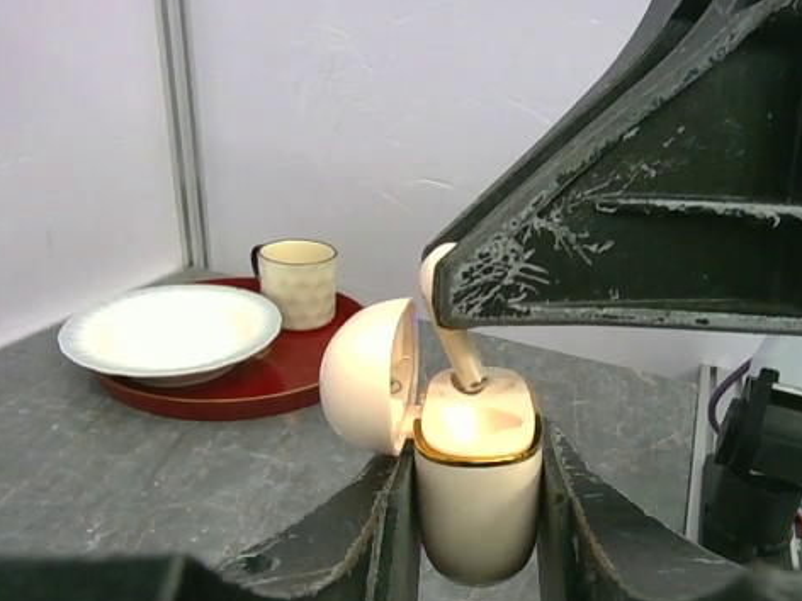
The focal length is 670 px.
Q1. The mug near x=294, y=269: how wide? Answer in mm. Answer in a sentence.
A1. The width of the mug near x=294, y=269 is 84 mm.

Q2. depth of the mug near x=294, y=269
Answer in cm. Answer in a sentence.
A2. The range from the camera to the mug near x=294, y=269 is 73.5 cm.

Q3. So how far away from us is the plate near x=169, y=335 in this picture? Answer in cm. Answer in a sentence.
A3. The plate near x=169, y=335 lies at roughly 70.7 cm from the camera.

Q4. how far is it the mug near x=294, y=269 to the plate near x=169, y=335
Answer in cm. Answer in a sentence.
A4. A string stretched from the mug near x=294, y=269 to the plate near x=169, y=335 would measure 15.0 cm.

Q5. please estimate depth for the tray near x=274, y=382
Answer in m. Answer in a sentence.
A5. The camera sees the tray near x=274, y=382 at a depth of 0.672 m.

